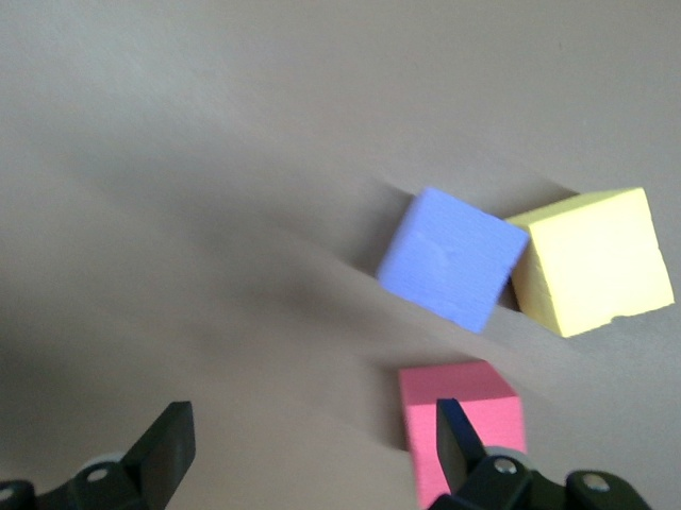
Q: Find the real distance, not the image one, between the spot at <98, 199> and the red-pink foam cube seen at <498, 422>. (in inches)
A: 11.8 in
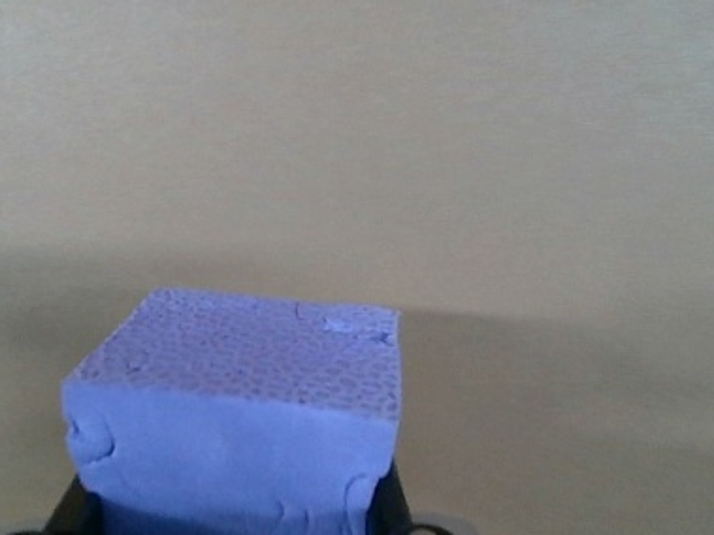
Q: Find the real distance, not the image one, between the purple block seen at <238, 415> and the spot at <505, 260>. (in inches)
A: 5.7 in
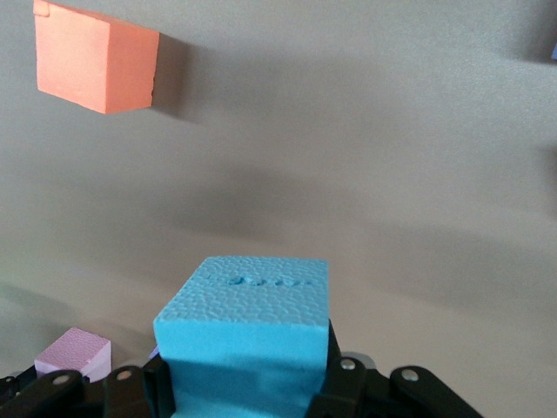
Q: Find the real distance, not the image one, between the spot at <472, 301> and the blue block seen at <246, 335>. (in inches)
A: 10.3 in
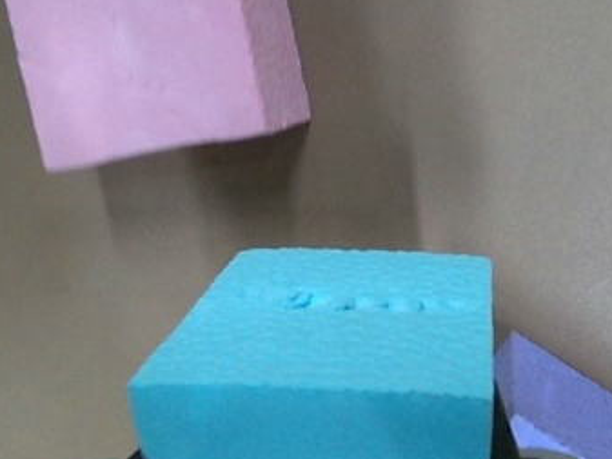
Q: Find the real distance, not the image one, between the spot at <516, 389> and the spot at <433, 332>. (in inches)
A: 3.8 in
